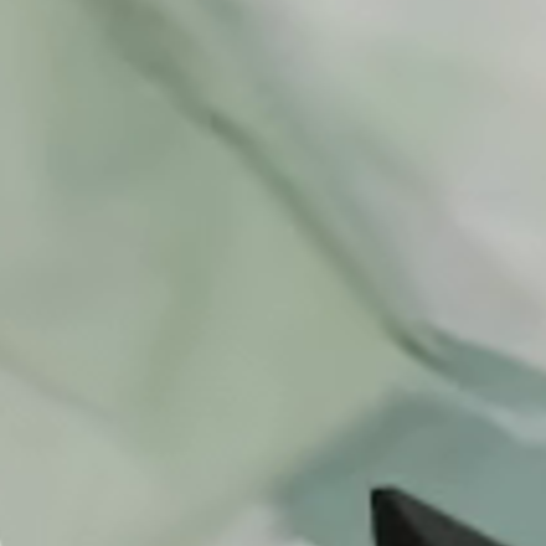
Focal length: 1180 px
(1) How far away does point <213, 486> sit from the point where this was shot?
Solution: It's 42 cm away.
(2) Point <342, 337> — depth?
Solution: Maybe 39 cm.
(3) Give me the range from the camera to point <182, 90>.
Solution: 39 cm, roughly.
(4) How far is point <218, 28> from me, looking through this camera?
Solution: Depth: 38 cm.
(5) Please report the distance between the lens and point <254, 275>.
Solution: The depth is 39 cm.
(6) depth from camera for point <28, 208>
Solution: I'd estimate 42 cm.
